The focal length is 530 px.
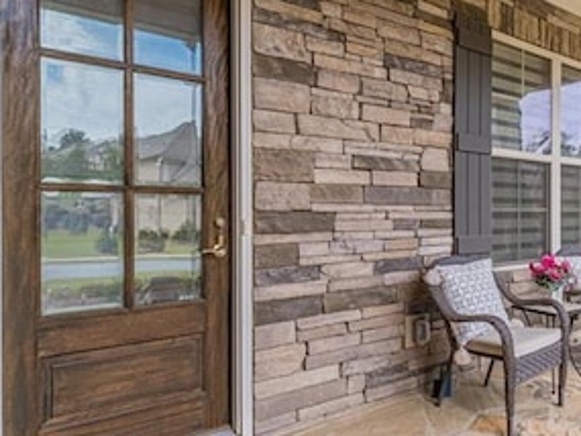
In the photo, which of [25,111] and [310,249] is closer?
[25,111]

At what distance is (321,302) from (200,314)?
0.59 metres

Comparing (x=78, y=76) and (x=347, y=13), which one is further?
(x=347, y=13)

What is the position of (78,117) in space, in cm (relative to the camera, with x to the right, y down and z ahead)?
(-80, -41, 242)

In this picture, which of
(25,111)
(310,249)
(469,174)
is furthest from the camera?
(469,174)

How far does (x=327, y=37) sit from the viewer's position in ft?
9.24

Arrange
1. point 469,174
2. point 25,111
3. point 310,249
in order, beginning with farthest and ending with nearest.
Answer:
point 469,174 > point 310,249 > point 25,111

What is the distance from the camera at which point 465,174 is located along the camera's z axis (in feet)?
10.9

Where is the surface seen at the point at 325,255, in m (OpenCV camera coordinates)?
(0.21, 0.20, 2.83)

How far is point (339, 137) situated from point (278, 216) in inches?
21.8

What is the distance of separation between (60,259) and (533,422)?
2285mm

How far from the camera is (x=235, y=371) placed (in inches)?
105

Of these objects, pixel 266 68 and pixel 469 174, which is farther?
pixel 469 174

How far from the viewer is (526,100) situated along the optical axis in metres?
3.80

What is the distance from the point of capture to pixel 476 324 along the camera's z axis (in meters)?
2.81

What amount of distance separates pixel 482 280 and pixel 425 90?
122 centimetres

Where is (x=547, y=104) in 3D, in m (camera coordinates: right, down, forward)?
(2.06, -0.92, 3.90)

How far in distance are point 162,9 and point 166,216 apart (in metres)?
0.92

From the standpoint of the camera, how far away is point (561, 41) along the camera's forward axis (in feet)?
12.8

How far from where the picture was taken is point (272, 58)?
2.67m

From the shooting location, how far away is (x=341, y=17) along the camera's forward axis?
2.86 m

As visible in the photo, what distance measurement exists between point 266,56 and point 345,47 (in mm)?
482

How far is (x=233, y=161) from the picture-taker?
8.67 ft
